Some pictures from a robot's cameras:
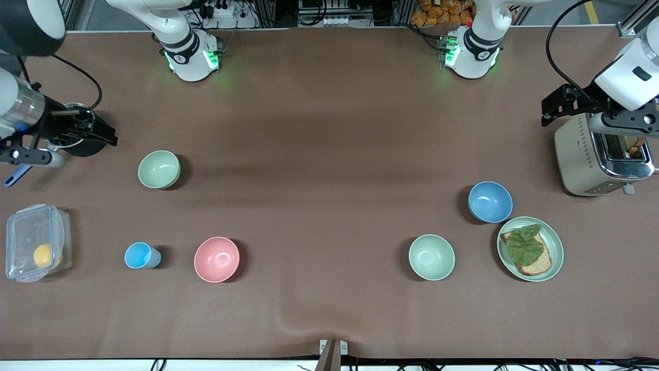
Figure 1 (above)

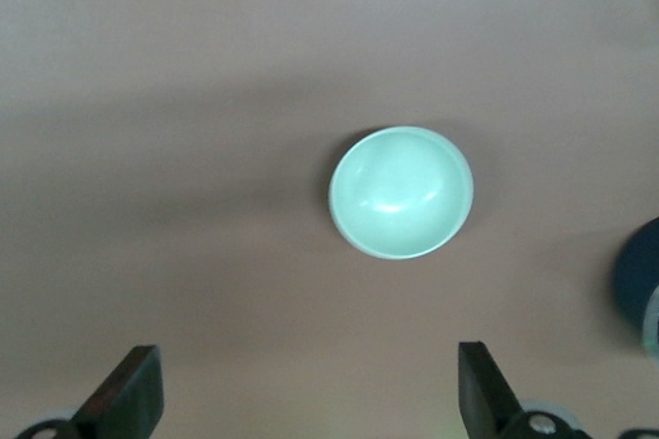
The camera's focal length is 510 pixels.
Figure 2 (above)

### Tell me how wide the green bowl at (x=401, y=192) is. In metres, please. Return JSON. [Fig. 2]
{"answer_m": 0.144}

